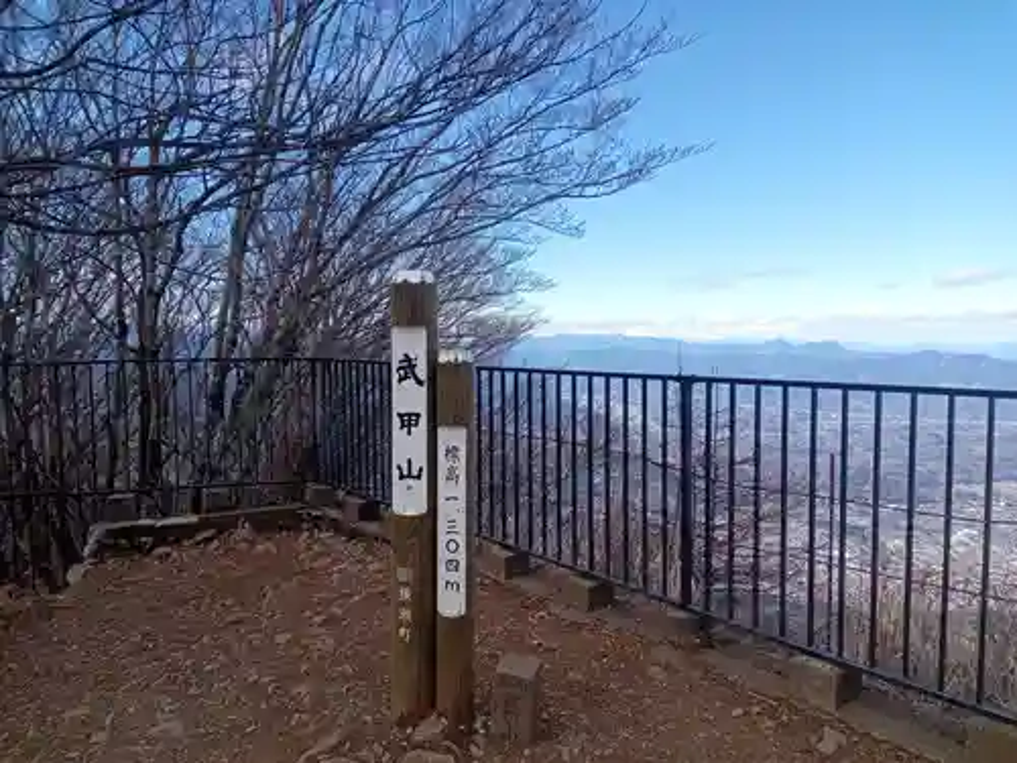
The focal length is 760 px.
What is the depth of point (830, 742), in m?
2.522
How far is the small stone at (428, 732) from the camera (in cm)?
252.0
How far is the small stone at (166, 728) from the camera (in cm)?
275.0
